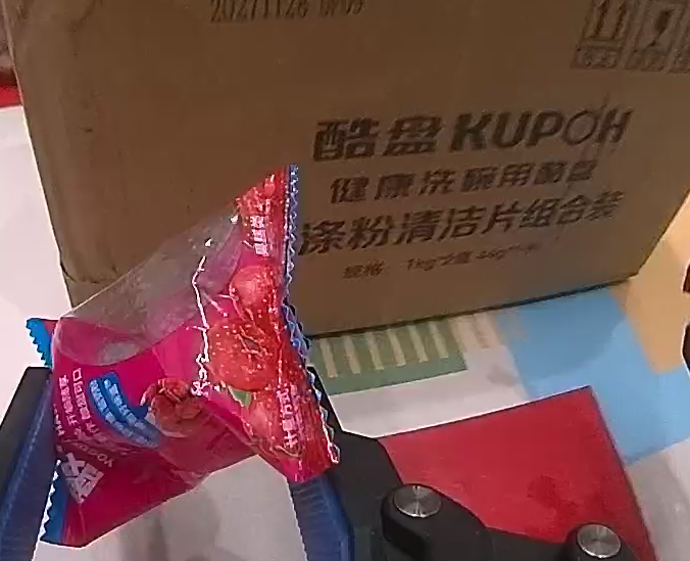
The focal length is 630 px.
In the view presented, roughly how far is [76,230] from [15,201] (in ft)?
0.403

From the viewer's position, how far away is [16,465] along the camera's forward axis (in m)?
0.077

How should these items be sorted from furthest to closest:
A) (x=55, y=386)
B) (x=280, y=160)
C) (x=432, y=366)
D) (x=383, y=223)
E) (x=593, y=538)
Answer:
1. (x=432, y=366)
2. (x=383, y=223)
3. (x=280, y=160)
4. (x=55, y=386)
5. (x=593, y=538)

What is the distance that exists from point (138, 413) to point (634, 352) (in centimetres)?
21.5

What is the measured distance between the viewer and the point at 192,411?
0.303 ft

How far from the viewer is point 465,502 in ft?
0.637

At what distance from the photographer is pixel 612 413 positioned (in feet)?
0.732

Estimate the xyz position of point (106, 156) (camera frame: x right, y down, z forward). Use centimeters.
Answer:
(-5.4, -2.8, 13.3)

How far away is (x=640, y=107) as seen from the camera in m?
0.175

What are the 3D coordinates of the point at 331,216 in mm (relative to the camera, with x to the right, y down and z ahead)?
(-4, -17, 171)

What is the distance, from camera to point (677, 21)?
15.2cm

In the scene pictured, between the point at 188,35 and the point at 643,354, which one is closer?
the point at 188,35

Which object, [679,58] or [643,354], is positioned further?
[643,354]

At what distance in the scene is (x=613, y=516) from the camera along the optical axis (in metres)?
0.196

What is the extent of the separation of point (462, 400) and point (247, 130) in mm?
127

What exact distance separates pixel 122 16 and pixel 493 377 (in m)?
0.176

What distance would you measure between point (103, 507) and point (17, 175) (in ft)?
0.667

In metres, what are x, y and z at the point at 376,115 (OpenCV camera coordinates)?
(0.008, -0.039, 0.148)

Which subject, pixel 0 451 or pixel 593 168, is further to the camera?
pixel 593 168

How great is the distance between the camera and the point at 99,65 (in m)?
0.115

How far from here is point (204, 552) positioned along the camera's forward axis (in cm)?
17.1

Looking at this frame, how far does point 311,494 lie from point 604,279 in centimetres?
20.0

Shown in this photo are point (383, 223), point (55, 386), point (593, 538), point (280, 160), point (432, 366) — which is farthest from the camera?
point (432, 366)
